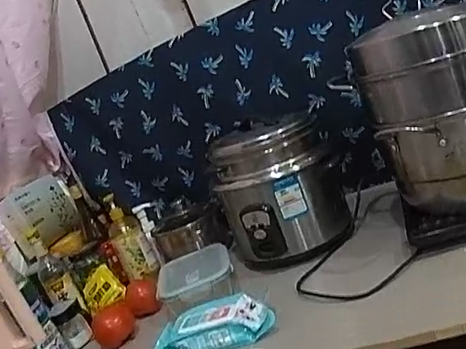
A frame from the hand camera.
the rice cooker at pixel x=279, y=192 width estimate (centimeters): 22.8
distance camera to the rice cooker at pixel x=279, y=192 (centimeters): 88.9
